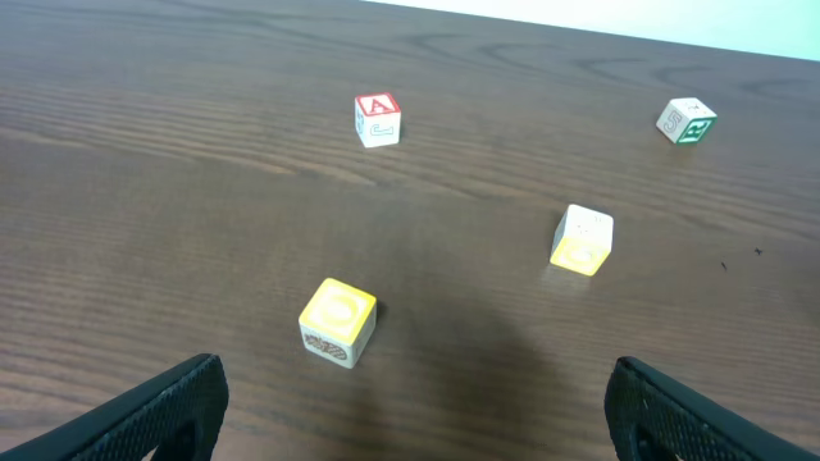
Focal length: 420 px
Query: Please identify whether the cream block near (583, 240) or the green-marked white block near (687, 121) is farther from the gripper's fingertips.
Result: the green-marked white block
Query: Find the cream block near (583, 240) in the image. Is the yellow block near (338, 322) to the right or left of it?
Result: left
Query: To be placed on the cream block near (583, 240), does the yellow block near (338, 322) have to go down or up in the frame?
Result: up
